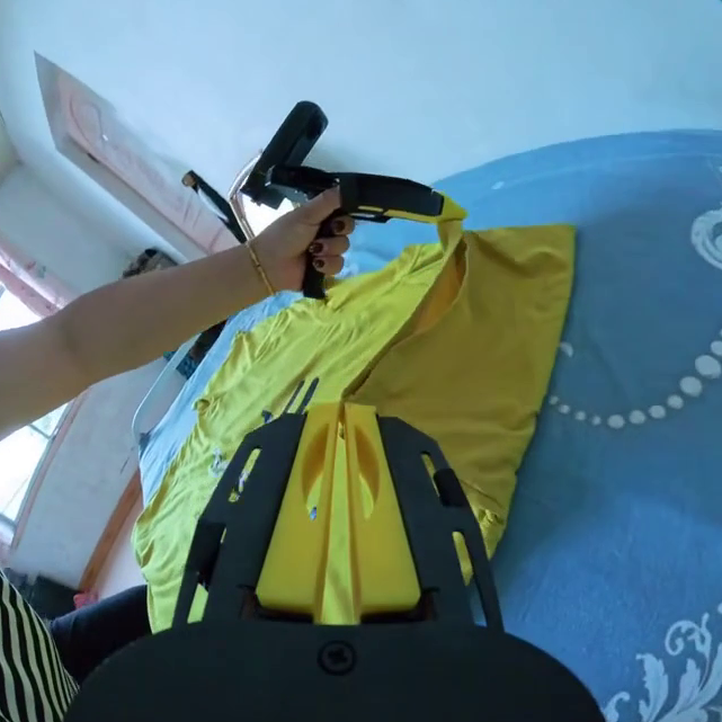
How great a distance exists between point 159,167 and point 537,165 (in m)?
1.894

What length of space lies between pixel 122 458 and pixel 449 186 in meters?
4.014

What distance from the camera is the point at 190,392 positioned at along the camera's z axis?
1017 mm

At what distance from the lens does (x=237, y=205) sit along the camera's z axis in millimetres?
1189

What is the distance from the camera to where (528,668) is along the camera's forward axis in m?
0.033

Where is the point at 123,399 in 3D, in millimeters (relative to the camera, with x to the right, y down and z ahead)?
(-2677, 339, 2909)

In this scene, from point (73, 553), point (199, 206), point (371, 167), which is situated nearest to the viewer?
point (371, 167)

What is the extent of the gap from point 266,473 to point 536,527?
0.191 m

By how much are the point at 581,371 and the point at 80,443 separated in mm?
4133

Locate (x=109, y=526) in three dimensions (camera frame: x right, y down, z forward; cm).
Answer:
(-301.9, 186.7, 264.2)

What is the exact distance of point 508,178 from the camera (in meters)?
0.520

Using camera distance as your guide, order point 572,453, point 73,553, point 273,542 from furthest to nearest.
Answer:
point 73,553
point 572,453
point 273,542

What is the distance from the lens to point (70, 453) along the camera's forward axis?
2.459 metres

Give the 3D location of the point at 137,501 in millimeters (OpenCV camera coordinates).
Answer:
(-2579, 1536, 2795)

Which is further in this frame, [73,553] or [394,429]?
[73,553]

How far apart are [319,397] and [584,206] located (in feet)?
1.511

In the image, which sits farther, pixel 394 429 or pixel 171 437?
pixel 171 437

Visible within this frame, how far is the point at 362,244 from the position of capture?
761 millimetres

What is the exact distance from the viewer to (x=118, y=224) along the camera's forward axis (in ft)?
7.477

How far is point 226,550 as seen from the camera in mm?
58

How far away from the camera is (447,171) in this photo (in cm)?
73.1

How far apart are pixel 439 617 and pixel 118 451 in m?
4.095

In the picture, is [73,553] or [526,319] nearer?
[526,319]
